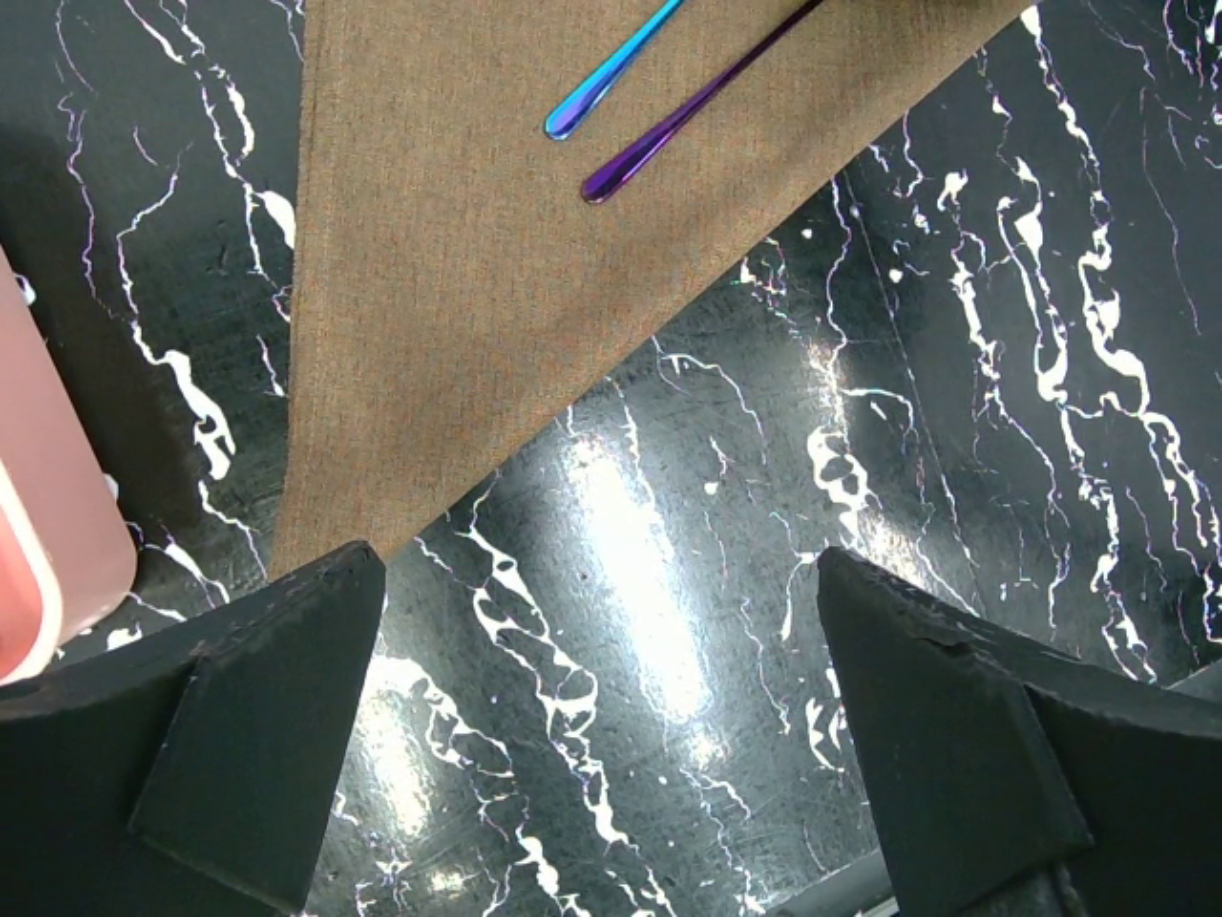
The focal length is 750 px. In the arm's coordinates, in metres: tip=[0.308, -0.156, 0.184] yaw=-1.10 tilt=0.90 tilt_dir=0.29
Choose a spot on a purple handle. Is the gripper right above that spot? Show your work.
Purple handle: at (617, 172)
Spot straight below the gripper: (517, 515)
Offset right in the image ~ 0.040 m
Offset up in the image ~ 0.148 m
Image right, in the arm's axes = (cos(yaw), sin(yaw)) = (cos(-1.10), sin(-1.10)) = (0.454, -0.891)
Image up, in the arm's axes = (-sin(yaw), cos(yaw)) = (0.891, 0.454)
Move = offset right * image right + offset up * image up = 0.040 * (0.454, -0.891) + 0.148 * (0.891, 0.454) = (0.150, 0.032) m
New position = tip + move = (0.308, -0.156) + (0.150, 0.032) = (0.458, -0.124) m
Length of the move = sqrt(0.150**2 + 0.032**2) = 0.153 m
Lined up (within 0.02 m)? 0.153 >= 0.02, so no
